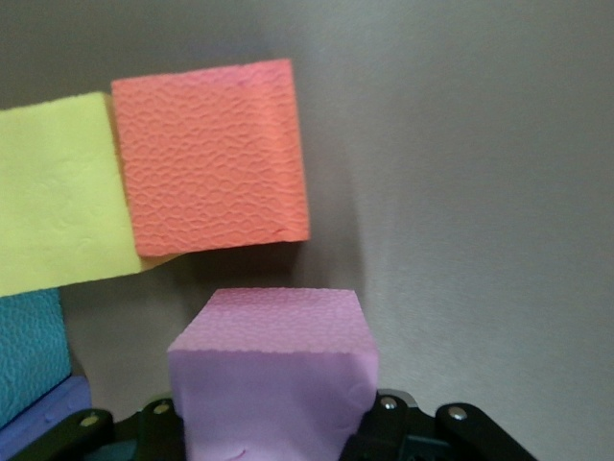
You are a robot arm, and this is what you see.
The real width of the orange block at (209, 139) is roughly 0.06 m.
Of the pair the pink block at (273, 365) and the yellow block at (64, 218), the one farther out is the yellow block.
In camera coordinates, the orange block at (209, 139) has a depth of 0.12 m.
